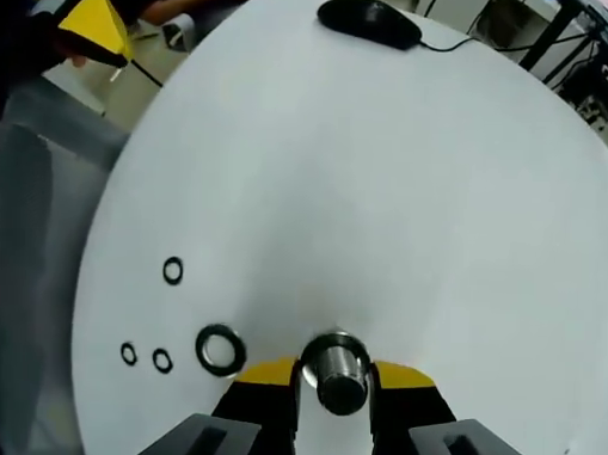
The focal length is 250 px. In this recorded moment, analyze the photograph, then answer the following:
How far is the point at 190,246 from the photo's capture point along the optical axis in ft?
0.527

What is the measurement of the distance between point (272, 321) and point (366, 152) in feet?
0.422

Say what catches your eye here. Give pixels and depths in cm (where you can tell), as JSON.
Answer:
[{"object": "large bolt", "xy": [341, 374], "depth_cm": 7.7}, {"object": "black mouse", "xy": [370, 20]}]

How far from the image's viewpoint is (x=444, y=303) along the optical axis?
0.462ft

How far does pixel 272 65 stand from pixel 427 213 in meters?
0.183

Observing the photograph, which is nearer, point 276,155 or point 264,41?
point 276,155

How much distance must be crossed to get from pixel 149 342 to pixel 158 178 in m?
0.124

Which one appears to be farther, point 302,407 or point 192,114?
point 192,114

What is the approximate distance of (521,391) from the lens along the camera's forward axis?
11.6cm

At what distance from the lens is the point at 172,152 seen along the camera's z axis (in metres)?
0.181

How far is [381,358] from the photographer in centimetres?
13.6

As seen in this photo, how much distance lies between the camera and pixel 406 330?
13.9 cm

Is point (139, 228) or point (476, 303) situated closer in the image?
point (476, 303)

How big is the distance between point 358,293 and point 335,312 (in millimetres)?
19

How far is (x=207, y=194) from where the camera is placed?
0.554 ft

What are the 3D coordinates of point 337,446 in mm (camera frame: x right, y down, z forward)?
(19, 146, 122)

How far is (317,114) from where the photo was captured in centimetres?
17.9

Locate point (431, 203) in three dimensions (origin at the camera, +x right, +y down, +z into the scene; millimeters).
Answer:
(87, -18, 157)
